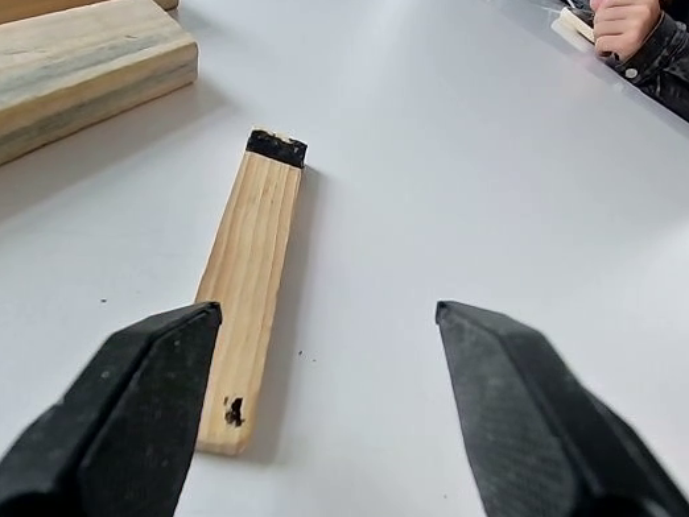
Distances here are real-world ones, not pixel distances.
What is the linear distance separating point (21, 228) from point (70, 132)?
0.045 metres

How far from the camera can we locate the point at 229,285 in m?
0.128

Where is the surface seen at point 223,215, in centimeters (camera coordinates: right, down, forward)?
(-4.3, -1.5, 14.4)

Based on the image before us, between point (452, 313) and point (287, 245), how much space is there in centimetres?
7.2

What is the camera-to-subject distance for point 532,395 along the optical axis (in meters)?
0.059

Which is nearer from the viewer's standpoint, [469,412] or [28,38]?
[469,412]

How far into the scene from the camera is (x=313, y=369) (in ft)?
0.427

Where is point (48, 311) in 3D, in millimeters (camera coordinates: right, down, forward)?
(-83, 15, 112)

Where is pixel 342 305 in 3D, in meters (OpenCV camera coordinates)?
(-0.001, 0.018, 0.150)

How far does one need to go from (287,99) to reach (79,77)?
98 mm

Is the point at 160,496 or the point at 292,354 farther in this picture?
the point at 292,354

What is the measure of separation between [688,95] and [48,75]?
675 mm

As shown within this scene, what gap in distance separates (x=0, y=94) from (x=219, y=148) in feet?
0.238

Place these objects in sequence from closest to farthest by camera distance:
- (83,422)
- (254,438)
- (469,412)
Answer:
(83,422), (469,412), (254,438)

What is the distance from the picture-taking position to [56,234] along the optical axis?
0.127m

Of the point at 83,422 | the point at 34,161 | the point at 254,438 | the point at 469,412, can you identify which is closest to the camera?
the point at 83,422

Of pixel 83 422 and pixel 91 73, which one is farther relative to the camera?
pixel 91 73

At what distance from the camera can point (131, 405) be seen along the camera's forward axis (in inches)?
2.35

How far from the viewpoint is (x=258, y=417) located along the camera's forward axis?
0.375 feet

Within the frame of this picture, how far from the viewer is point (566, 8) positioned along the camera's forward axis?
629 millimetres

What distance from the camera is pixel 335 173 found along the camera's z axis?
19.5 centimetres

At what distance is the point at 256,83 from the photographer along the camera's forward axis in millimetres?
215

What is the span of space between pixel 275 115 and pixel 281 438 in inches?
6.08
